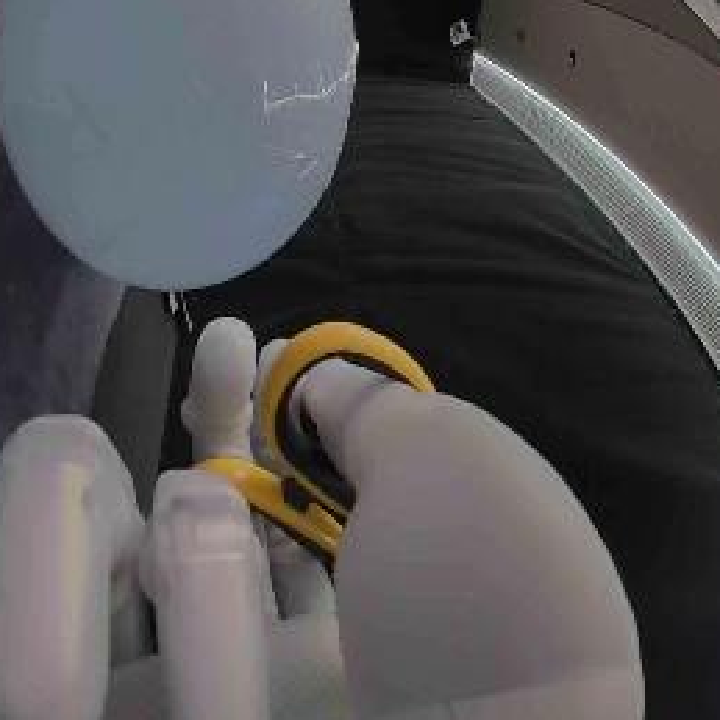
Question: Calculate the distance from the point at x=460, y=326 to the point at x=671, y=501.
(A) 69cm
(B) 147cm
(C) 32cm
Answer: (A)

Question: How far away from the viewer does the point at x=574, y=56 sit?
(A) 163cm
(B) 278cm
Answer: (A)

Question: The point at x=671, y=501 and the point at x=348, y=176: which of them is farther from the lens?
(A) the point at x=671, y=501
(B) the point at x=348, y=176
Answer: (B)

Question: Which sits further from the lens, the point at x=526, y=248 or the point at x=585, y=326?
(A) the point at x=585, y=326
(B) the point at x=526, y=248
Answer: (B)

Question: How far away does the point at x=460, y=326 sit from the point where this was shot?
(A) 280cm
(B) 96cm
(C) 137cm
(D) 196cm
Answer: (B)

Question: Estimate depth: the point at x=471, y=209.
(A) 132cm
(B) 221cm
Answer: (A)

